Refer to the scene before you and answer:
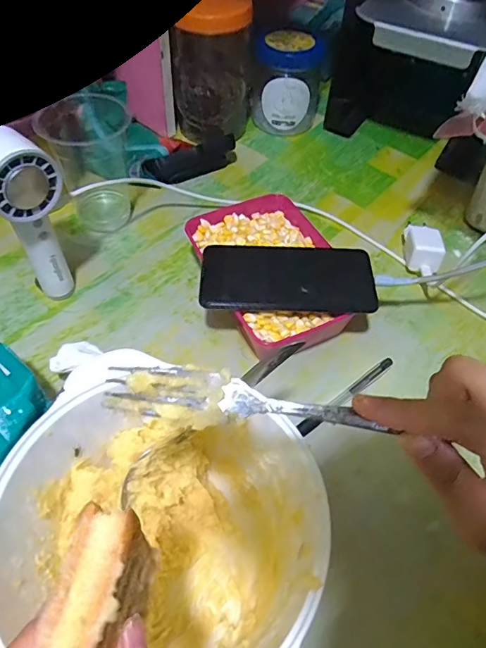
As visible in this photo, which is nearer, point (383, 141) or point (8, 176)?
point (8, 176)

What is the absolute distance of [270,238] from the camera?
46.3 centimetres

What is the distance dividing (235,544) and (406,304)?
28.8cm

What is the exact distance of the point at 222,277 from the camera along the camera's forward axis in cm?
41.0

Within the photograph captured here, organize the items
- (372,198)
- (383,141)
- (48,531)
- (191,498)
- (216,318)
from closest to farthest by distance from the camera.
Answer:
(48,531)
(191,498)
(216,318)
(372,198)
(383,141)

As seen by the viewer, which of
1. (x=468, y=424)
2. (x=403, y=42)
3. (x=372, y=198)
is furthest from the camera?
(x=372, y=198)

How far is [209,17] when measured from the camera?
1.760 feet

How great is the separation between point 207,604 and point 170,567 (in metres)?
0.03

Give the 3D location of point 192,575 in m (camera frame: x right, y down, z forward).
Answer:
(-0.035, 0.173, 0.319)

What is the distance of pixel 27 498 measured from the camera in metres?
0.28

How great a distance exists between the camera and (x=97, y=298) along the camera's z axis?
0.47m

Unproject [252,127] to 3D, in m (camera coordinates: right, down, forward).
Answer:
(0.014, -0.281, 0.664)

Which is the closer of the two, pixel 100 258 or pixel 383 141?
pixel 100 258

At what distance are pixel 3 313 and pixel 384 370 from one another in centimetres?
37.2

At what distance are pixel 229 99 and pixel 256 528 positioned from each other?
1.670ft

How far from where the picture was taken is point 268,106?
2.063 ft

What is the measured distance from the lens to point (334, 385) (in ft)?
1.37

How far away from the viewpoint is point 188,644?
29.4 centimetres

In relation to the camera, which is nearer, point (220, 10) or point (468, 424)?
point (468, 424)

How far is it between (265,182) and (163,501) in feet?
1.36

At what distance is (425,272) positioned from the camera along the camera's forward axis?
48.4 cm

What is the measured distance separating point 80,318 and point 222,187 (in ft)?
0.83

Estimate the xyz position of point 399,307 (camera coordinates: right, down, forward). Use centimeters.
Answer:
(16.0, -1.7, 47.6)
